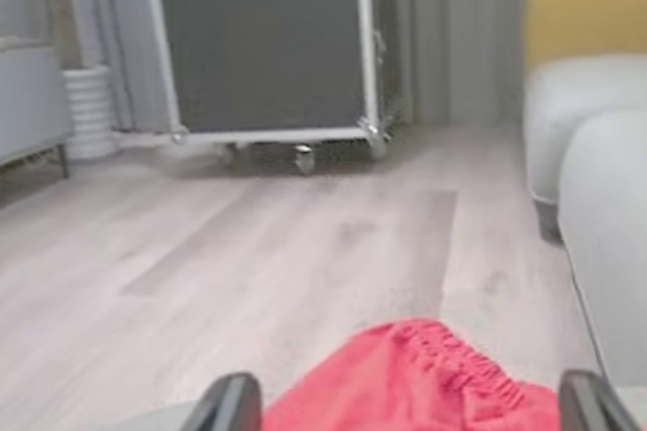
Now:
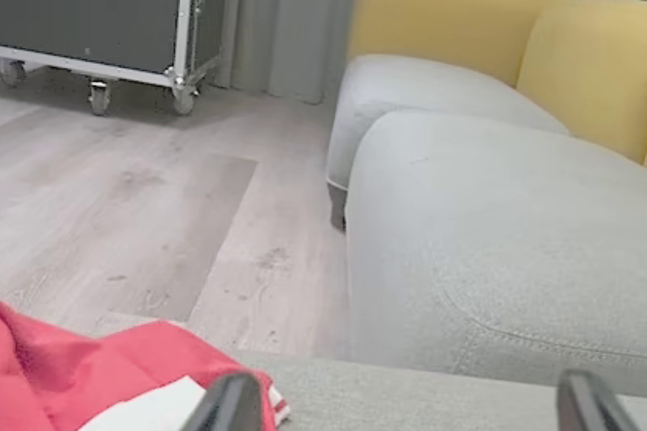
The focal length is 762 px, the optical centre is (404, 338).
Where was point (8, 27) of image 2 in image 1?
[222, 114]
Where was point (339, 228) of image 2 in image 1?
[553, 243]
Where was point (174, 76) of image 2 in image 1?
[367, 126]
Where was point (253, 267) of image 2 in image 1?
[480, 294]
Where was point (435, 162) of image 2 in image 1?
out of view
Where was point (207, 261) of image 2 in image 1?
[436, 296]
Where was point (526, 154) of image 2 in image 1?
out of view
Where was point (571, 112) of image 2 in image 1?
out of view
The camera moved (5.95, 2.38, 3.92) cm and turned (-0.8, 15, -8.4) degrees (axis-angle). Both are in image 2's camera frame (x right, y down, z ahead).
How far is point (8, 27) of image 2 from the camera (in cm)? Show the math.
Match in image 1: (222, 114)
Lens distortion: too large to triangulate
Estimated depth: about 227.4 cm
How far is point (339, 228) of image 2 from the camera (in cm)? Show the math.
Match in image 1: (553, 243)
Lens distortion: small
Corrected for the turn = (553, 243) rotated by (0.8, -15, 8.4) degrees = (365, 242)
Disparity in x = 365 - 339 = 26 px
Pixels from centre = 365 - 404 = -39 px
Depth = (focal length * move right - pixels from centre * move ahead) / disparity = (762 * 5.95 - (-39) * 3.92) / 26 = (4533.9 - (-152.88)) / 26 = 4686.78 / 26 = 180.3 cm
